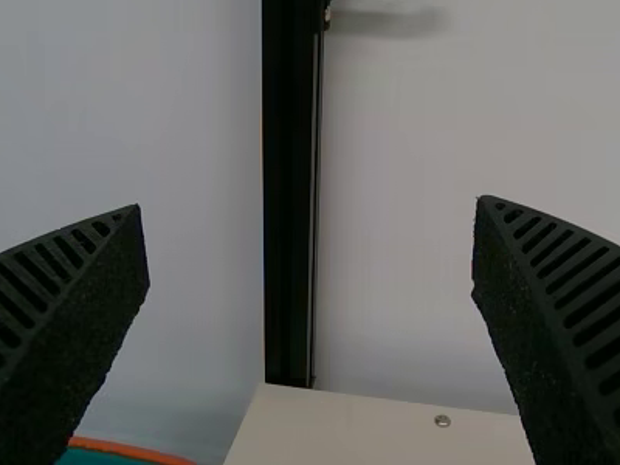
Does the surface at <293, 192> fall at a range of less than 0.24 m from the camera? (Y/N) N
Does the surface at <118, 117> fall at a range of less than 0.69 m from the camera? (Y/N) Y
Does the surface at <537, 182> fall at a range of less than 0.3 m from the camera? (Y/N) N
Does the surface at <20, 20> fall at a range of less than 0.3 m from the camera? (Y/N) N
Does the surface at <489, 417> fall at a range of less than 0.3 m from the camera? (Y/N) N
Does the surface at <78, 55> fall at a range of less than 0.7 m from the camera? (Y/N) Y
